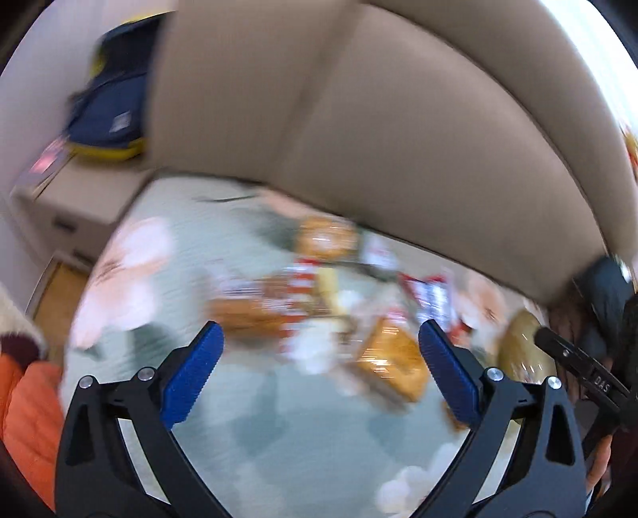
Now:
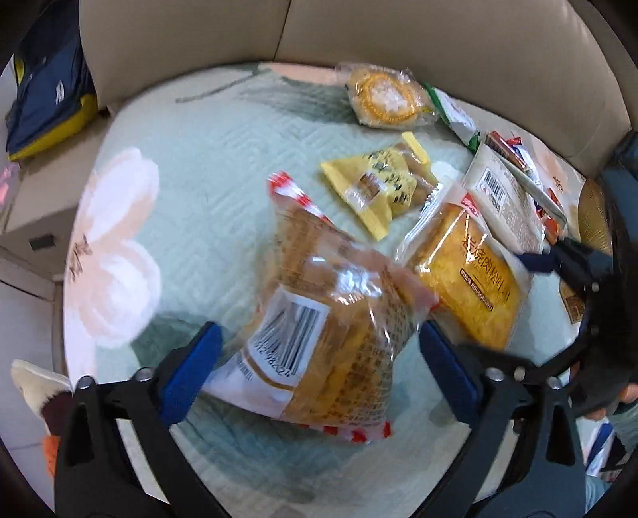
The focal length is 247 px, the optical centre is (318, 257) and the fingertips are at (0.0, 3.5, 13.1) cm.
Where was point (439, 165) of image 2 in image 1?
[346, 293]
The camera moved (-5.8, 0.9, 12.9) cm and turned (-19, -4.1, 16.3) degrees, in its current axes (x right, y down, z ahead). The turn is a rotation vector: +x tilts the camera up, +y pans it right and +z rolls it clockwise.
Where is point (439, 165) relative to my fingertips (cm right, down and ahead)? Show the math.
Match in image 1: (346, 293)
Lens distortion: too large to triangulate
Depth ~ 20.1 cm
Right of the camera ~ 11.4 cm
Down from the camera ~ -8.7 cm
From the fingertips = (right, down, depth) - fingertips = (11.4, -8.7, 20.1) - (0.0, 3.5, 13.1) = (11.4, -12.2, 7.0) cm
If I closed now, would that point be between the fingertips? no
